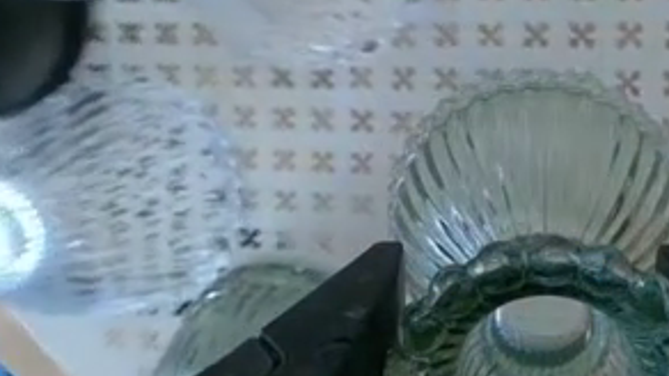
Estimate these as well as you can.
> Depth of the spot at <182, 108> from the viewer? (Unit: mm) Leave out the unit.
215
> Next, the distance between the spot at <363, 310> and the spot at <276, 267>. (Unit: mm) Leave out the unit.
133
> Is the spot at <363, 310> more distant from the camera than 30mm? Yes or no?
yes
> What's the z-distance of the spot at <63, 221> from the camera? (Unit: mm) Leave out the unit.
208
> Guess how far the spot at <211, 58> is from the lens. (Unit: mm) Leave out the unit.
209
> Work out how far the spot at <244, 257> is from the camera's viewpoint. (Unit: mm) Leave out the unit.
218
